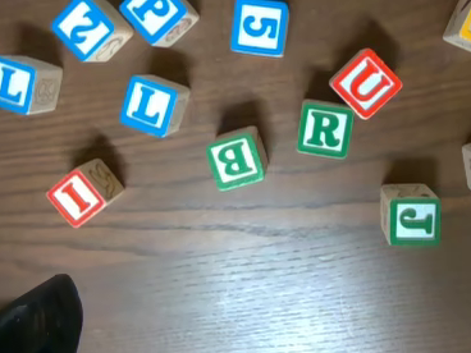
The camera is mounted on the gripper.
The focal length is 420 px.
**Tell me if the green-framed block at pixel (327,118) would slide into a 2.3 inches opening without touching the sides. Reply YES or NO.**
YES

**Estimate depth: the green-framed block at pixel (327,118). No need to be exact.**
~10 inches

